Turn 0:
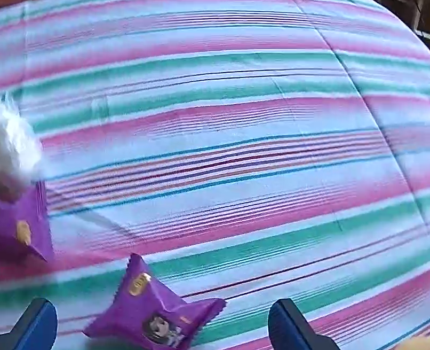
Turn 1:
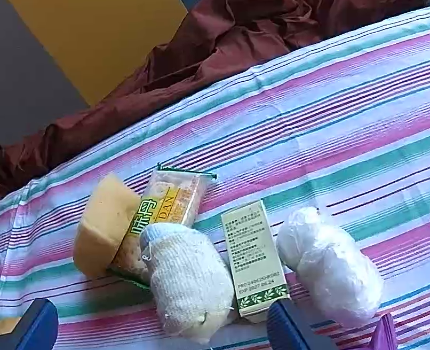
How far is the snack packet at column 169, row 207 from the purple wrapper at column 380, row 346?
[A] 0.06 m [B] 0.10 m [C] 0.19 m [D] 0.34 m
C
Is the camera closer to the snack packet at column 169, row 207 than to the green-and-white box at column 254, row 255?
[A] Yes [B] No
B
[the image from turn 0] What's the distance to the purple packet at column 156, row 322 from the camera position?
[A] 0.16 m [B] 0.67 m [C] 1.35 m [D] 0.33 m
A
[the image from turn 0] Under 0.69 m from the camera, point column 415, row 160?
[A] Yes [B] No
A
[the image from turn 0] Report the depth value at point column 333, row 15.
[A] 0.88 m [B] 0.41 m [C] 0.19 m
B
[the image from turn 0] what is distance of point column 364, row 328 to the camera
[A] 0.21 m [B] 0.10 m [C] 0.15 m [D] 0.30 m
A
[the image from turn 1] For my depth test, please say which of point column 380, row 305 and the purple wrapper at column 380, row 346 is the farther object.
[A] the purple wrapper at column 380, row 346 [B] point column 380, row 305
B
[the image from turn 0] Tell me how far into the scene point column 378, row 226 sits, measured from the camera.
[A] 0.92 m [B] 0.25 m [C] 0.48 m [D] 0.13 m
B
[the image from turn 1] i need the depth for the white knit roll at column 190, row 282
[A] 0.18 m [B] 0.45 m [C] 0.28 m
A
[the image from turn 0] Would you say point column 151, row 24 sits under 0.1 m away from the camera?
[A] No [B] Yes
A
